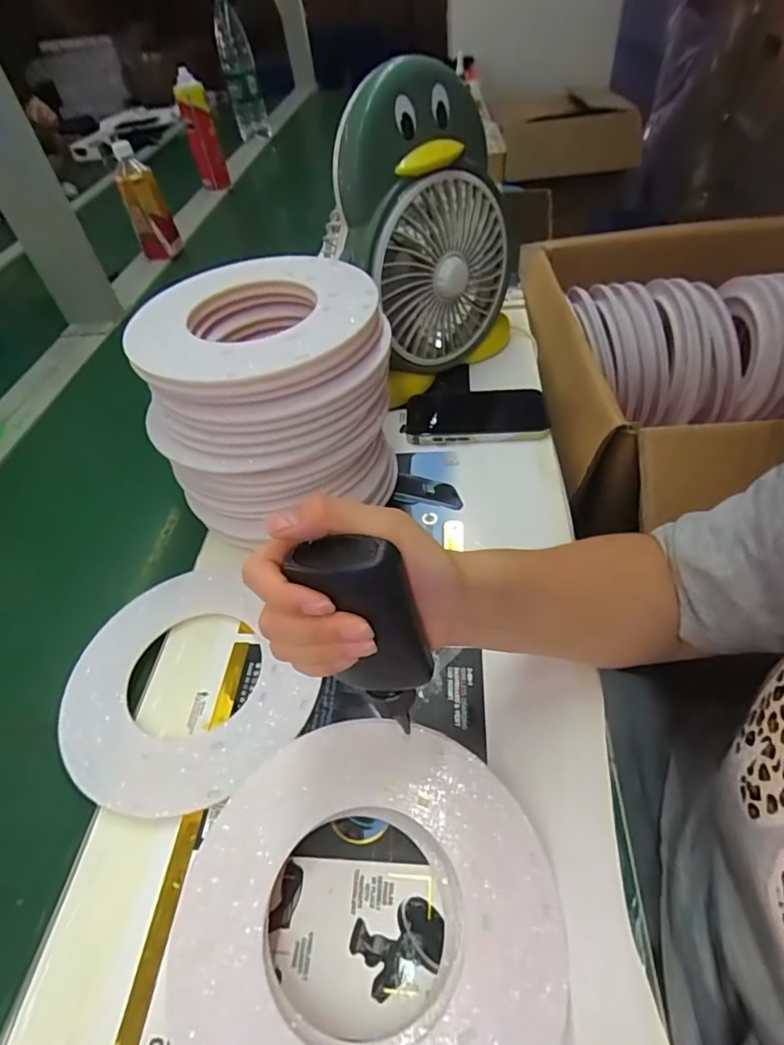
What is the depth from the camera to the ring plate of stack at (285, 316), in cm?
40.3
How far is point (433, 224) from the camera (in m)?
0.514
